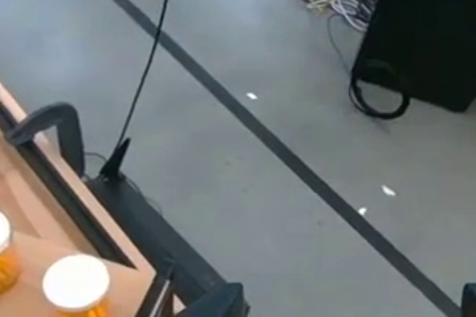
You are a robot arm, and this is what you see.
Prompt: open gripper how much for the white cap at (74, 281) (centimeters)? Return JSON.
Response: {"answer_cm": 4.6}

